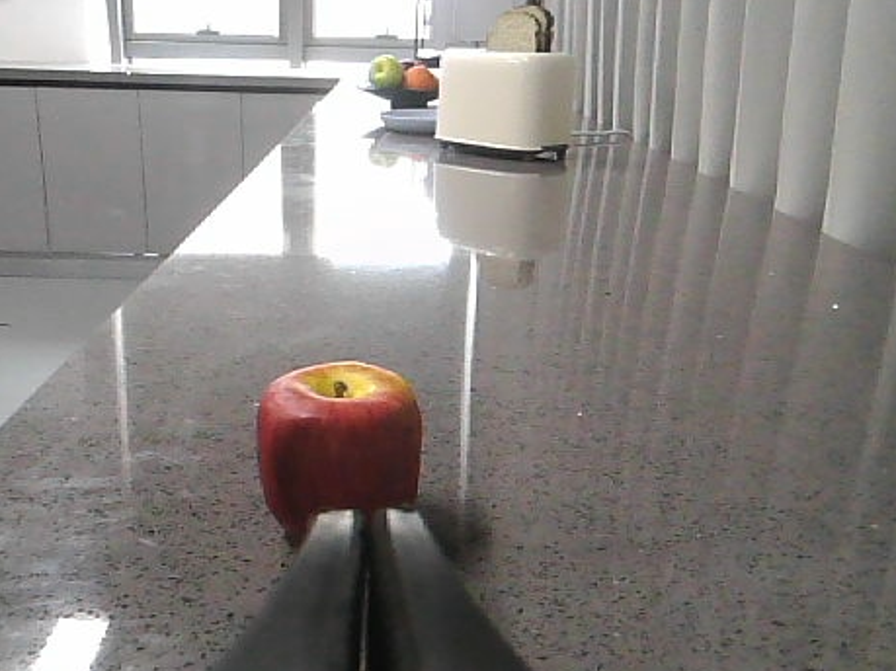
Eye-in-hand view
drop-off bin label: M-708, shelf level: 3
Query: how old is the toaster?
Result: Can't tell from the photo.
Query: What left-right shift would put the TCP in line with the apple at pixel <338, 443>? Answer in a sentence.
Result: With respect to the gripper tips, the lateral displacement of the apple at pixel <338, 443> is 0.010 meters to the left.
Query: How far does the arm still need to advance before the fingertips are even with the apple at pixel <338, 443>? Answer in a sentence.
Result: The apple at pixel <338, 443> lies ahead of the gripper tips, along the gripper axis, by 0.237 meters.
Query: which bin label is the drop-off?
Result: The drop-off bin label is M-708.
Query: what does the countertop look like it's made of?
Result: It looks like polished speckled stone, maybe granite or quartz.
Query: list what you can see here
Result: A red apple, gripper jaws, a cream toaster with bread, some fruit in a dark dish, a bluish plate, a speckled counter, cabinets, windows and white vertical slats.
